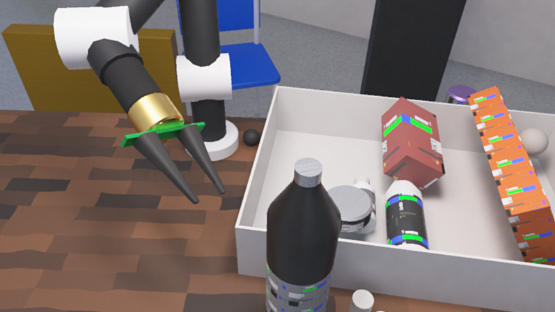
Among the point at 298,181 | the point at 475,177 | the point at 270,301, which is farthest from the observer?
the point at 475,177

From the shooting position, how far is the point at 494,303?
0.656 metres

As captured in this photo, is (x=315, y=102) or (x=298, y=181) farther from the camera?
(x=315, y=102)

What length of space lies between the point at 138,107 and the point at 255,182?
0.810ft

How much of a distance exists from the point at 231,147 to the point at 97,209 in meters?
0.289

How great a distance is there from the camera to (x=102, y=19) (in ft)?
2.048

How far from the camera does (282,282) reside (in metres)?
0.524

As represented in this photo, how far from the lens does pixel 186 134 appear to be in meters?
0.616

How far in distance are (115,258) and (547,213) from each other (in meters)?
0.669

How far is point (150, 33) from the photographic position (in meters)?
1.674

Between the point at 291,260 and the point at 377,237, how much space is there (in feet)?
1.065

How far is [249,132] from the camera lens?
3.064 ft

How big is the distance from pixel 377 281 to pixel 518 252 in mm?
285

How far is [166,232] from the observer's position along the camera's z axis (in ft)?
2.530

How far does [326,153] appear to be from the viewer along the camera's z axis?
941 millimetres

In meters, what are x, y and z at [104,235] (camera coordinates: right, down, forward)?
(-0.308, 0.141, 0.764)

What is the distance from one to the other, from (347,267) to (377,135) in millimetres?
403

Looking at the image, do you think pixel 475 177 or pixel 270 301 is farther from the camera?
pixel 475 177

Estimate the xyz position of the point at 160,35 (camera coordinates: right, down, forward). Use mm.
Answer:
(-452, -464, 1663)

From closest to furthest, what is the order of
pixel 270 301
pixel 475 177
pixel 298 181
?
pixel 298 181, pixel 270 301, pixel 475 177

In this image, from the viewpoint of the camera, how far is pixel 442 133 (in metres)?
0.937

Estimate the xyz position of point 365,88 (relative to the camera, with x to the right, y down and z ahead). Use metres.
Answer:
(0.469, -0.360, 2.250)

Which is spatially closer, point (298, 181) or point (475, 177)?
point (298, 181)
